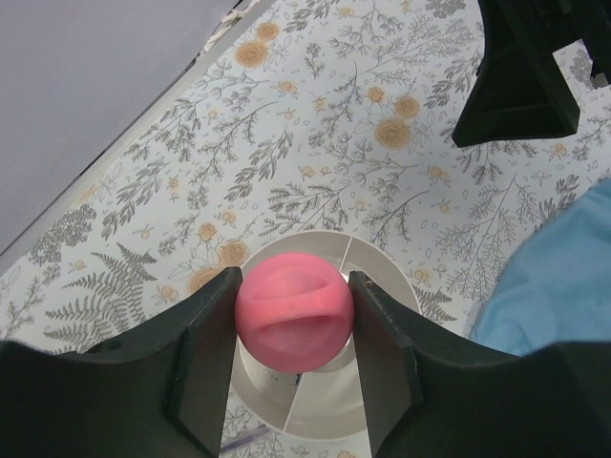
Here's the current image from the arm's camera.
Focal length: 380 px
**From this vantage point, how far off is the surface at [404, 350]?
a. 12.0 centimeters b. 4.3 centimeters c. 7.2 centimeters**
c

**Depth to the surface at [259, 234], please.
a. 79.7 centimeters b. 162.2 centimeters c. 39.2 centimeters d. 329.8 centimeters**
c

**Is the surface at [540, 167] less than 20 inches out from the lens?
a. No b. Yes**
b

